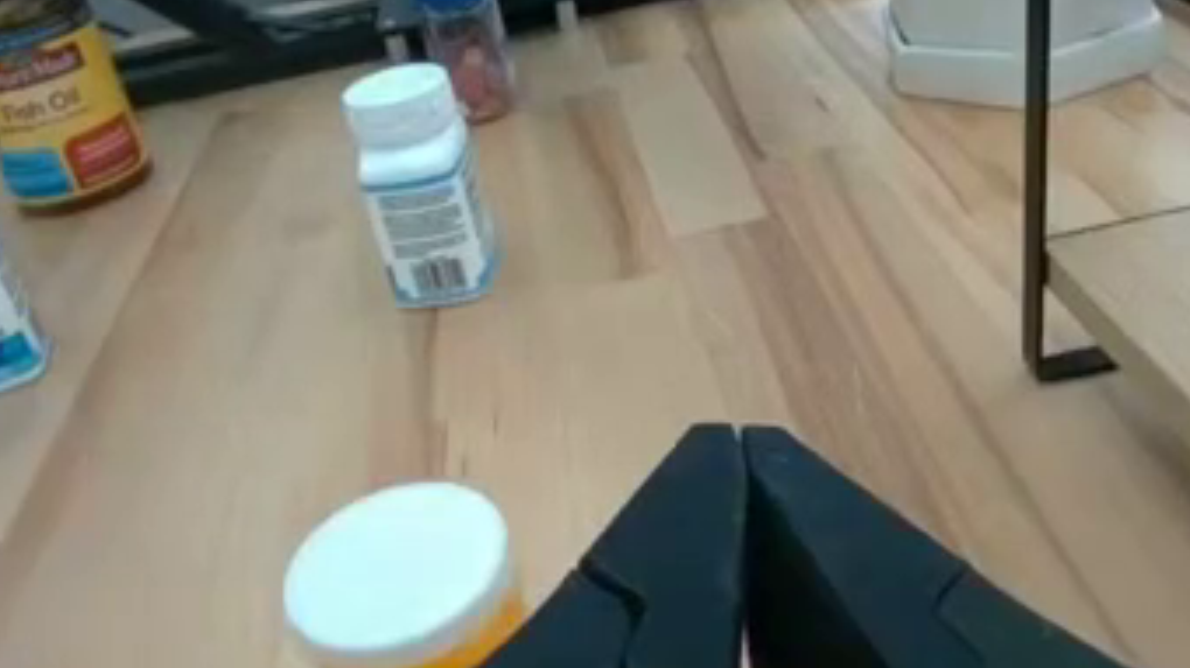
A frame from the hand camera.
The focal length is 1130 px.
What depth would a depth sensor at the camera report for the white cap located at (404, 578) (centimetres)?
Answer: 21.6
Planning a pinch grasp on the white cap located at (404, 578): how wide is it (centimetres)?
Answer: 4.3
